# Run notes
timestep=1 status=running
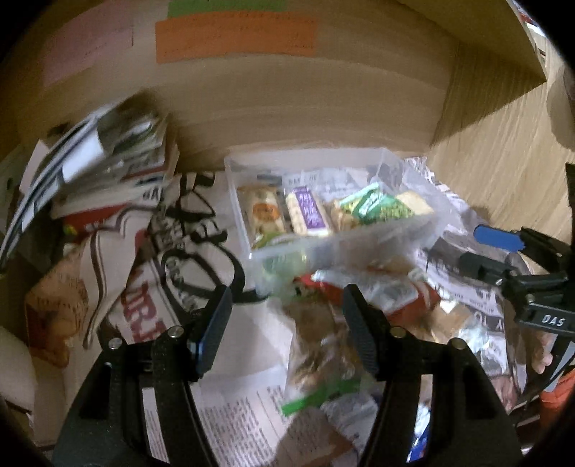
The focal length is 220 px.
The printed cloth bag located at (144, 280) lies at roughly nineteen centimetres from the camera.
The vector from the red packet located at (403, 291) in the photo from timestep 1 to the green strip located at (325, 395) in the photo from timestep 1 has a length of ten centimetres.
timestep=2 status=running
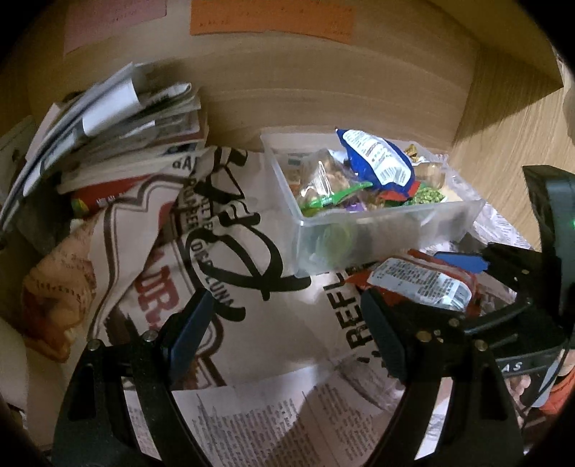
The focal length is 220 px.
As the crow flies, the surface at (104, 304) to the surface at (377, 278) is twenty-three centimetres.
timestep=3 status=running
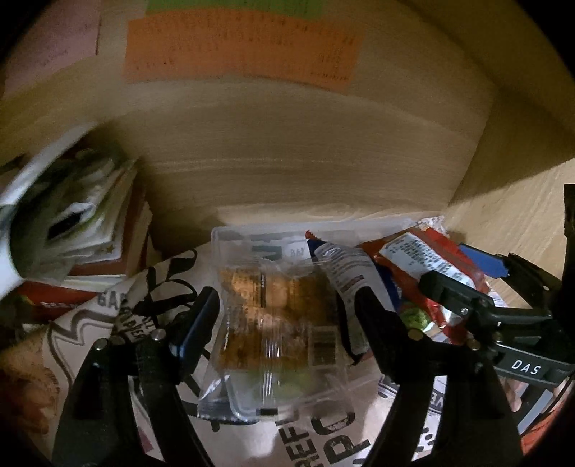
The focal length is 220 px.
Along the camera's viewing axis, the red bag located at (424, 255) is fourteen centimetres out.
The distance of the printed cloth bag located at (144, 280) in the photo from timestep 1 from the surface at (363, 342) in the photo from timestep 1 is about twenty-one centimetres.
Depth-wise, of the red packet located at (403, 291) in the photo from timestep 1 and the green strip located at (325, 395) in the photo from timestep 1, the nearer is the green strip.
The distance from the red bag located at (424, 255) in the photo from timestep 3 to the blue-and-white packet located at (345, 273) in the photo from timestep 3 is seven centimetres.
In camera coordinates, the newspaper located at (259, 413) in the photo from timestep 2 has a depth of eleven centimetres.
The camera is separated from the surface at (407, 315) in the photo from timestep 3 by sixteen centimetres.
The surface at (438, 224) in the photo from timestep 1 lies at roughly twenty-three centimetres from the camera.
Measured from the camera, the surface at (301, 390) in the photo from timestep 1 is twelve centimetres away.
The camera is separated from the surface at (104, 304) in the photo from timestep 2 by fourteen centimetres.
